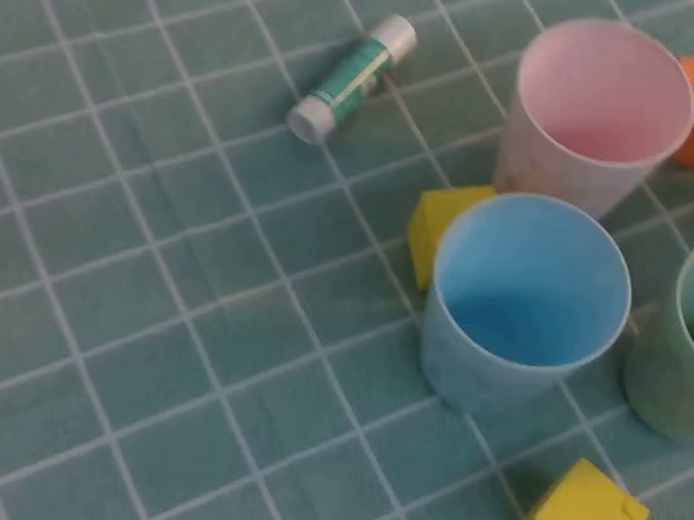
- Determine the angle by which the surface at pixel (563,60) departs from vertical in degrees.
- Approx. 12°.
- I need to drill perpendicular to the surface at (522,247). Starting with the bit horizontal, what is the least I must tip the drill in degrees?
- Approx. 6°.
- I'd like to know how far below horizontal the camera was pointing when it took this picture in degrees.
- Approx. 60°.
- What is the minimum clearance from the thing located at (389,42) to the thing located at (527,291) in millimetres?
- Approx. 101 millimetres.
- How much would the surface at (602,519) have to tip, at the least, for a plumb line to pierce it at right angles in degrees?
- Approx. 1°.
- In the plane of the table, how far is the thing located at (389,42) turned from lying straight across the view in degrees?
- Approx. 52°.
